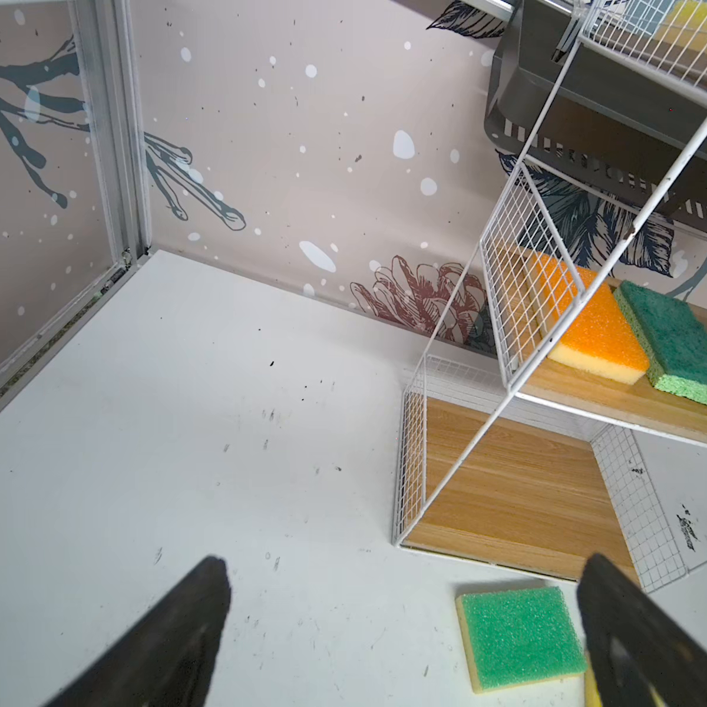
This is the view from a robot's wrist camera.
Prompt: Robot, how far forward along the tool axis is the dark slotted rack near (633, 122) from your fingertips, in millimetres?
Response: Still 319 mm.

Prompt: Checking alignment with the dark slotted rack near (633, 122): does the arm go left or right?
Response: Pretty sure it's right.

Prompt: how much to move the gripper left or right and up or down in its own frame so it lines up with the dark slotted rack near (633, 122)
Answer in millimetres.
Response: Shift 204 mm to the right and 94 mm up.

